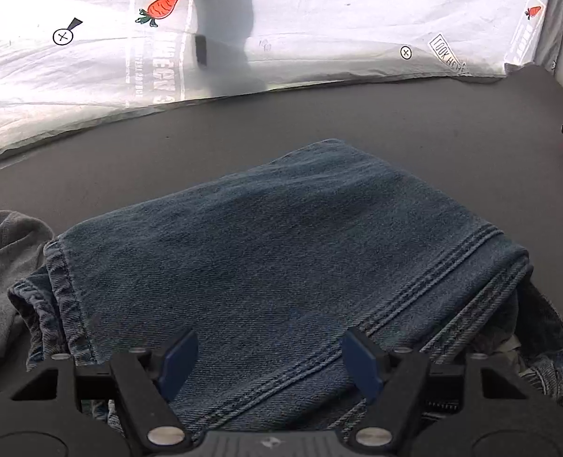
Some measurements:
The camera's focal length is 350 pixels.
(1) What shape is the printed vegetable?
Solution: It is long and tapers to a point.
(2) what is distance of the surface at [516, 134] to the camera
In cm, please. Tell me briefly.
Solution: Relative to the camera, the surface at [516, 134] sits at a depth of 49.4 centimeters.
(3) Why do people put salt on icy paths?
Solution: Salt lowers the freezing point of water, which helps the ice melt.
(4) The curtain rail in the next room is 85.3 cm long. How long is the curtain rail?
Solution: 85.3 cm
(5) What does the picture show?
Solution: A robot gripper's camera looks over folded blue denim on a dark grey surface, with white printed plastic behind it and some grey fabric at the left.
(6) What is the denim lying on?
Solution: The denim is lying on a dark grey surface.
